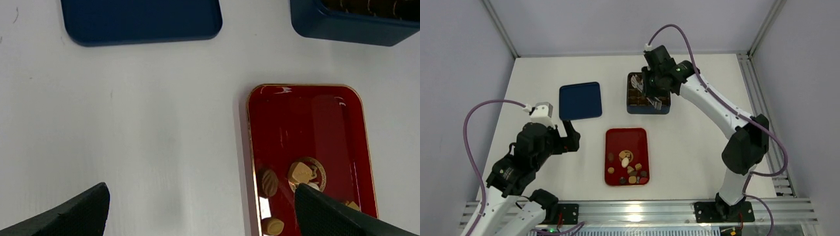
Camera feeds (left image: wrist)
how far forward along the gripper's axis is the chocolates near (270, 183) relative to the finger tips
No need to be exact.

12 cm.

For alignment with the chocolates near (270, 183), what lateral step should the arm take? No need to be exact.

Right: 8 cm.

